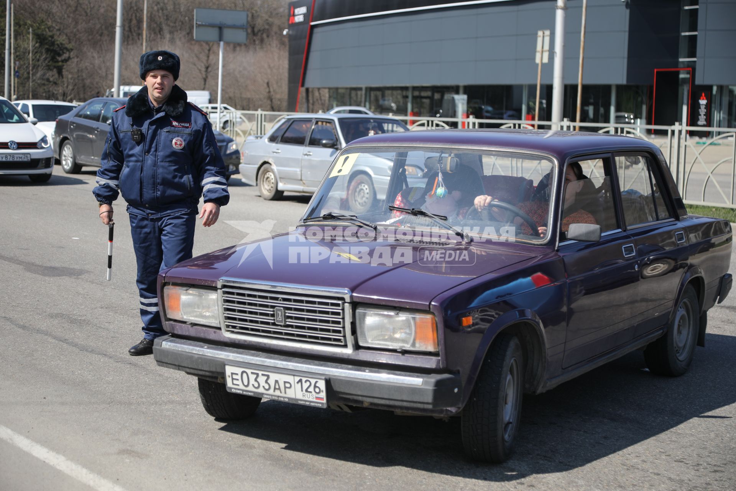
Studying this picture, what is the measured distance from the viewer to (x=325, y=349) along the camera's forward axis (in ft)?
12.2

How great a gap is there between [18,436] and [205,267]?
1289 millimetres

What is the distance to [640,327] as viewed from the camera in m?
5.09

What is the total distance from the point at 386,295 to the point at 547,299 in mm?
986

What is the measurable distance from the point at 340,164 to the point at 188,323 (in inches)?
64.3

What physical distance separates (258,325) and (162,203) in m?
1.89

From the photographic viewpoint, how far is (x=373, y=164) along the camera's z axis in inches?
207

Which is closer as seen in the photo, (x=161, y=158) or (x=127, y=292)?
(x=161, y=158)

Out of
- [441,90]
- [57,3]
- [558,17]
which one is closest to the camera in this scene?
[558,17]

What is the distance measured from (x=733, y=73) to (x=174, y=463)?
37.3 meters

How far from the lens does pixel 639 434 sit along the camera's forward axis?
449 cm

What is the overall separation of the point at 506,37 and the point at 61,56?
129 ft

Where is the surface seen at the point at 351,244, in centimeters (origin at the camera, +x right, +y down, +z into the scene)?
(-9, 0, 443)

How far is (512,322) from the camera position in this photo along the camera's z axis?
380cm

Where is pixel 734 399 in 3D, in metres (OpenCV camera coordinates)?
(2.33, 0.98, 5.17)

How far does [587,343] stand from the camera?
4551 mm

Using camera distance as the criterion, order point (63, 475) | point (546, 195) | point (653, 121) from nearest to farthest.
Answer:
point (63, 475) < point (546, 195) < point (653, 121)

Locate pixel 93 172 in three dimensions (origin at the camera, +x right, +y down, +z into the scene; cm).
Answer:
(-667, -176, 1978)

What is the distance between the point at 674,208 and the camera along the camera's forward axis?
5785 mm

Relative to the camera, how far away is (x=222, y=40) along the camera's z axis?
26422 mm

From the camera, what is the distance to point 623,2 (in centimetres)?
3691

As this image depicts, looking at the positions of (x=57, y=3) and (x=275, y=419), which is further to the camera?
(x=57, y=3)

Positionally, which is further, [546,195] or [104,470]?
[546,195]
